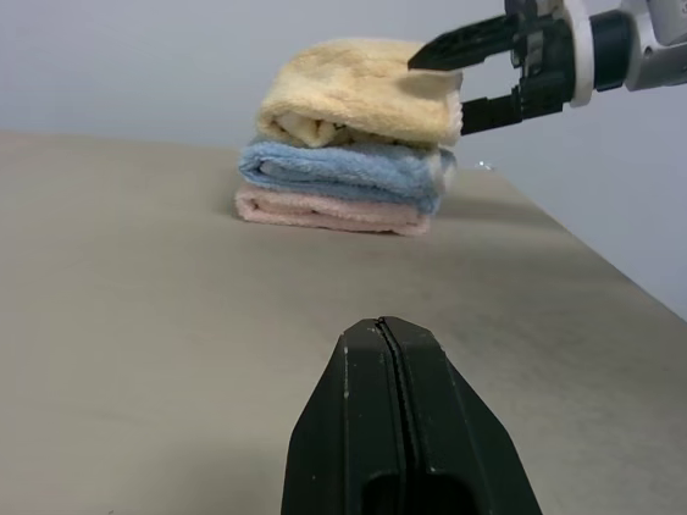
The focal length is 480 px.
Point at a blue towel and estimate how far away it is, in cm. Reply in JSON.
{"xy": [392, 173], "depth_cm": 32.7}
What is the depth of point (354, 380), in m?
0.07
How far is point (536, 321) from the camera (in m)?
0.26
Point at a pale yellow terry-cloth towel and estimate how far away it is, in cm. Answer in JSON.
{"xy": [348, 90], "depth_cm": 32.6}
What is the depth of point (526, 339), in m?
0.24
